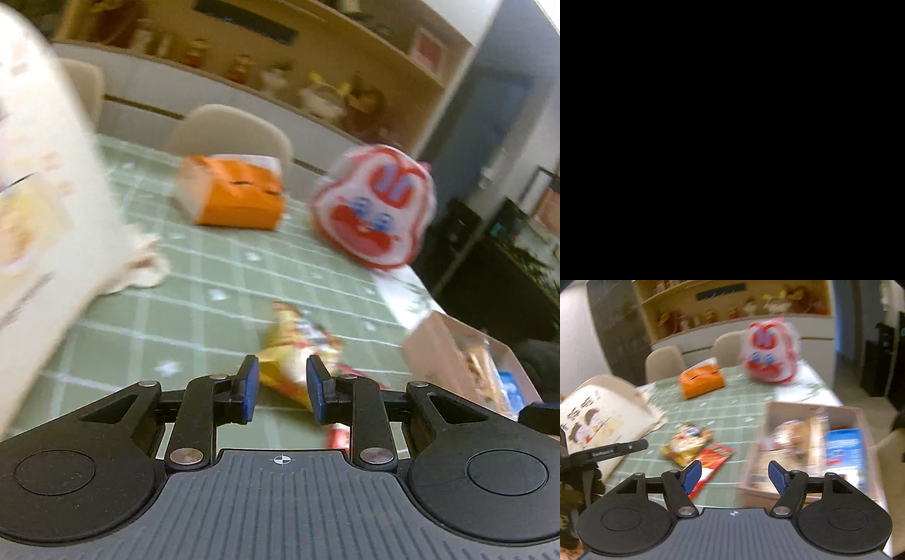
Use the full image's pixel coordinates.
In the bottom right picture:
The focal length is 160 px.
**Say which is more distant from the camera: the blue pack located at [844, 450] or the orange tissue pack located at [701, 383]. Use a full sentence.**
Of the pair the blue pack located at [844, 450] and the orange tissue pack located at [701, 383], the one farther out is the orange tissue pack.

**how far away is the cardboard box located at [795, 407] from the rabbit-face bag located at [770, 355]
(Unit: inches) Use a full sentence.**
As the crow flies, the rabbit-face bag located at [770, 355] to the cardboard box located at [795, 407] is 9.0 inches.

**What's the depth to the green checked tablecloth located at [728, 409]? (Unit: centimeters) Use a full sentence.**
From the viewpoint of this photo, the green checked tablecloth located at [728, 409] is 44.1 centimeters away.

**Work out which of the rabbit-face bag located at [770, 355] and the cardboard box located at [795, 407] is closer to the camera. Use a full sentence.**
Of the rabbit-face bag located at [770, 355] and the cardboard box located at [795, 407], the shallower in depth is the cardboard box.

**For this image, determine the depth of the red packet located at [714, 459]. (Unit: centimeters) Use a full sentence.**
From the lens, the red packet located at [714, 459] is about 30.9 centimeters away.

